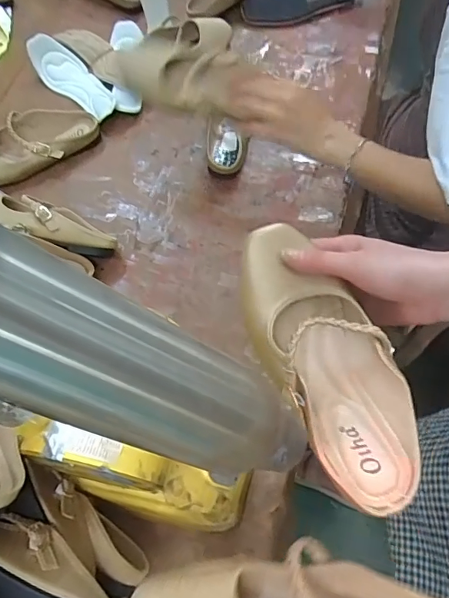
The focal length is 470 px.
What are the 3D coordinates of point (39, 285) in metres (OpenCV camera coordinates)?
(-0.064, -0.005, 0.164)

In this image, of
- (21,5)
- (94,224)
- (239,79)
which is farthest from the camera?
(21,5)

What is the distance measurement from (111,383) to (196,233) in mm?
517

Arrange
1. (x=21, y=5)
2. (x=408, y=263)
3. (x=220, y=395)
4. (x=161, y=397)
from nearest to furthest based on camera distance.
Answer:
(x=161, y=397)
(x=220, y=395)
(x=408, y=263)
(x=21, y=5)

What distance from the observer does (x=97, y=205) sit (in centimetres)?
69.1

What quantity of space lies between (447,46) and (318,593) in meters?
0.534

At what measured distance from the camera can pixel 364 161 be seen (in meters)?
0.562

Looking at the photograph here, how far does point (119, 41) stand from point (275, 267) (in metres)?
0.674

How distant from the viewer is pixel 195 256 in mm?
662

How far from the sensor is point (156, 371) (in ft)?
0.636

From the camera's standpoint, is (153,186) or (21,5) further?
(21,5)

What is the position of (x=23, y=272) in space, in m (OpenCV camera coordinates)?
(-0.068, -0.009, 0.160)

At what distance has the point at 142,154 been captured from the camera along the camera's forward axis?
73.4 cm

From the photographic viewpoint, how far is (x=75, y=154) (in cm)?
71.8

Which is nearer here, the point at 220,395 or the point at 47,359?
the point at 47,359

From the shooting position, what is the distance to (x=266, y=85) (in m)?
0.568

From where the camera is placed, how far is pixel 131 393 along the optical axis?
0.186m

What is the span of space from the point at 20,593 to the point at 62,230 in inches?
15.59

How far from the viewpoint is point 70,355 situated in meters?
0.170

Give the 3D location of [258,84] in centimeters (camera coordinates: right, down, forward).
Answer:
(4.2, -26.1, 57.0)

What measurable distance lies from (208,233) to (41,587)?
0.468 meters

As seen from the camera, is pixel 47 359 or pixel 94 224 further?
pixel 94 224

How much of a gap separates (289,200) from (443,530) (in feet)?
1.514
